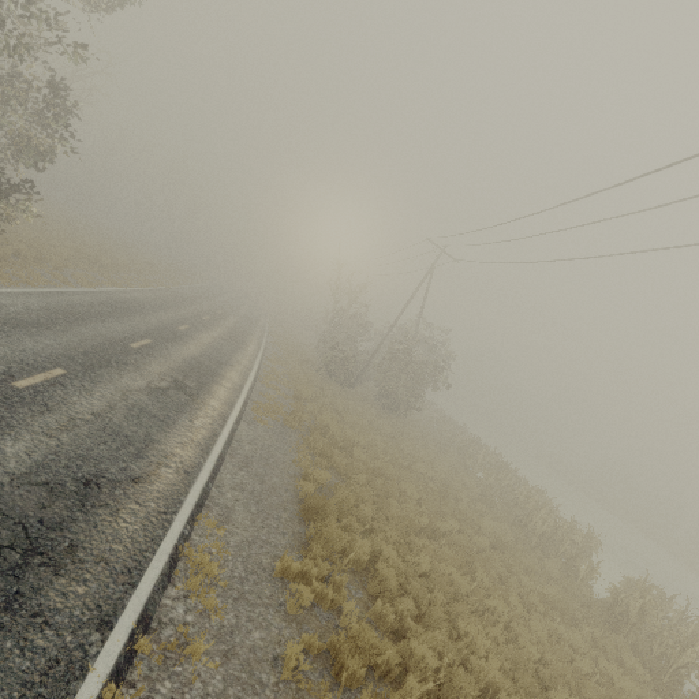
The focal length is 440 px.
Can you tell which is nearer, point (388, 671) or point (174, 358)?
point (388, 671)

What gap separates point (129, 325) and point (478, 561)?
13.8m

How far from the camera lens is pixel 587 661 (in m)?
9.53

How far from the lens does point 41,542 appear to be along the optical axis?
529 cm

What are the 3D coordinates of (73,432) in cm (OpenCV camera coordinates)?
(-469, 143, 776)

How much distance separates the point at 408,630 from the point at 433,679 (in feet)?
3.72

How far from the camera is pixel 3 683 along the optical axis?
3.77 metres

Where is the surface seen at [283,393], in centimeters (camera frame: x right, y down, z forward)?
(-280, 195, 1905)

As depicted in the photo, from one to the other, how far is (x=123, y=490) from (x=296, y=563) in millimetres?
2959

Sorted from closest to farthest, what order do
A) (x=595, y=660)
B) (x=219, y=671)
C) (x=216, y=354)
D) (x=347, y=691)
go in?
(x=219, y=671) < (x=347, y=691) < (x=595, y=660) < (x=216, y=354)

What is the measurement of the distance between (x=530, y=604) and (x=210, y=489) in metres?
8.69

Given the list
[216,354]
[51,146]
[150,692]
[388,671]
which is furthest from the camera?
[216,354]

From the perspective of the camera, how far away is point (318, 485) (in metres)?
11.3

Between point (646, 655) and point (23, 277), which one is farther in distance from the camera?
point (23, 277)

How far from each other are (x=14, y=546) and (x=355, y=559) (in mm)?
5598

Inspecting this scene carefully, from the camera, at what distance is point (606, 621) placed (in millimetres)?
12597

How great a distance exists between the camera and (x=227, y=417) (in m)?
12.6

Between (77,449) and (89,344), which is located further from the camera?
(89,344)
